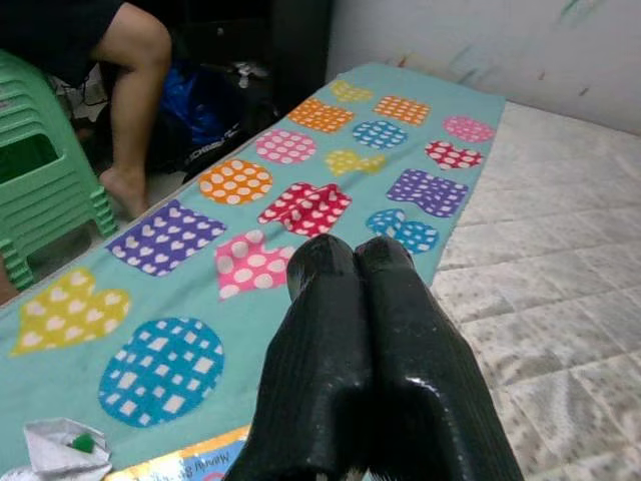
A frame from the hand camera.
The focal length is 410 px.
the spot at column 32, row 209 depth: 92.8 cm
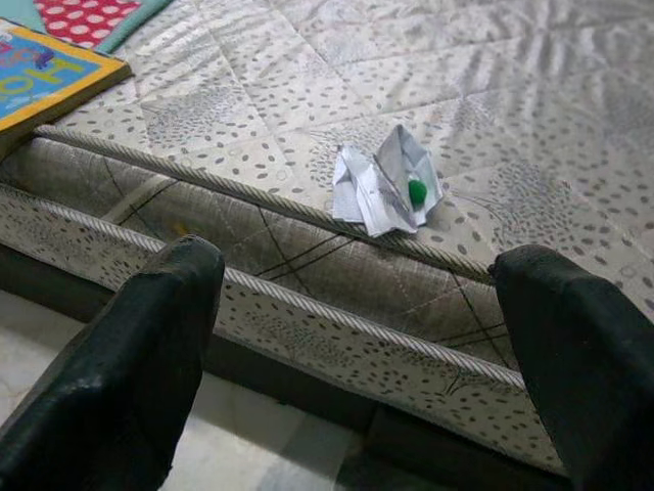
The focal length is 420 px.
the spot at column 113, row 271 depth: 44.4 cm
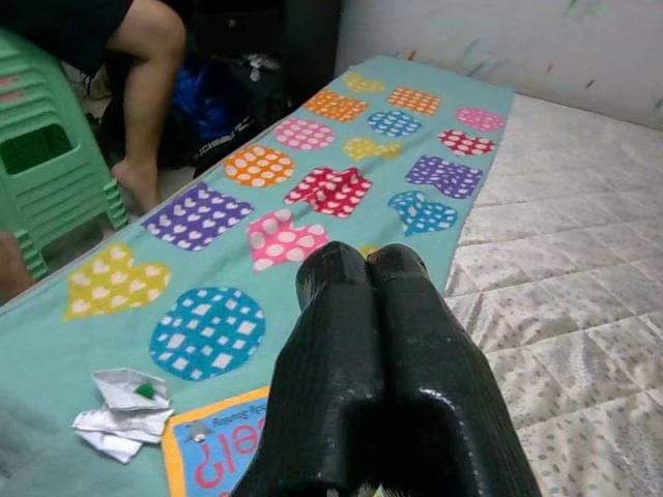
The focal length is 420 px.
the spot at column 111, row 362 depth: 45.2 cm
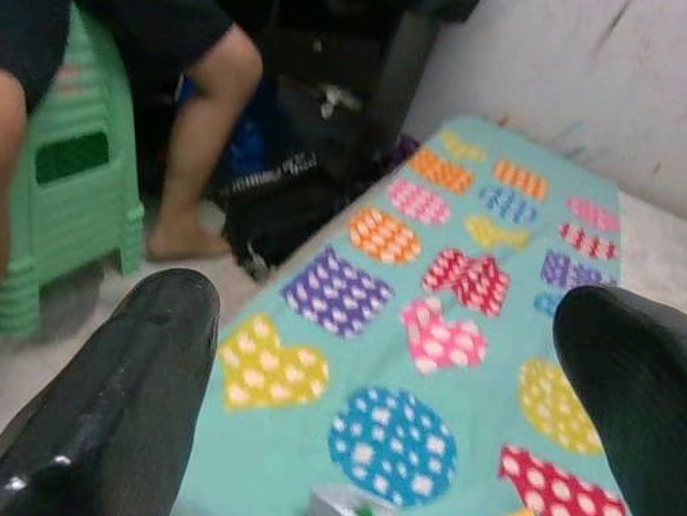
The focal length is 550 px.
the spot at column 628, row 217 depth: 126.0 cm
